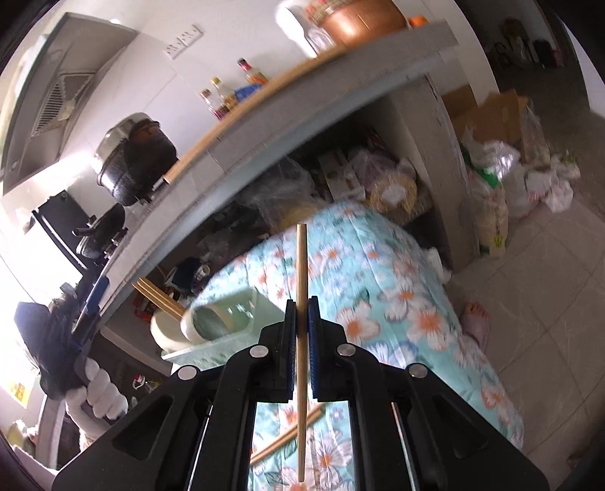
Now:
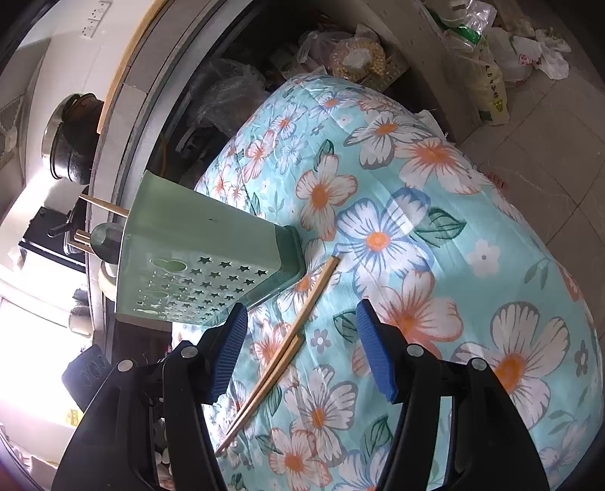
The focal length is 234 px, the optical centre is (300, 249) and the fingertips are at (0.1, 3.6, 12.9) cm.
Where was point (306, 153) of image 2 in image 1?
[348, 292]
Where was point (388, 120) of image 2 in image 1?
[409, 288]
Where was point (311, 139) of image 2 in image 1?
[353, 282]
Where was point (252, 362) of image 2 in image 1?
[273, 422]
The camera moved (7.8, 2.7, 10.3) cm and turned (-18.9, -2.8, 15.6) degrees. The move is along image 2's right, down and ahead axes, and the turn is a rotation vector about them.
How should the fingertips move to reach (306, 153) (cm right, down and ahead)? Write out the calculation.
Same point in image 1: (348, 292)
Lens distortion: small
With the camera's turn undone = (348, 292) rotated by (18.9, 2.8, -15.6) degrees = (360, 199)
Shift in x = 360 - 306 = 54 px
Pixels from centre = 360 - 300 = 60 px
Depth = (focal length * move right - pixels from centre * move ahead) / shift = (234 * 7.8 - 60 * 10.3) / 54 = (1825.2 - 618) / 54 = 1207.2 / 54 = 22.4 cm
Right of the camera ~ 0.6 cm
Down from the camera ~ -9.8 cm
Offset = (right, down, depth) - fingertips = (0.6, -9.8, 22.4) - (0.1, 3.6, 12.9) = (0.5, -13.4, 9.5) cm
Would closing now pinch that exact spot? no
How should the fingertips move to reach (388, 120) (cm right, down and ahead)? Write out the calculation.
Same point in image 1: (409, 288)
Lens distortion: too large to triangulate
Depth by eye ~ 16.3 cm
Right of the camera ~ 7.4 cm
Down from the camera ~ -10.8 cm
Offset = (right, down, depth) - fingertips = (7.4, -10.8, 16.3) - (0.1, 3.6, 12.9) = (7.3, -14.4, 3.4) cm
Would closing now pinch that exact spot? no
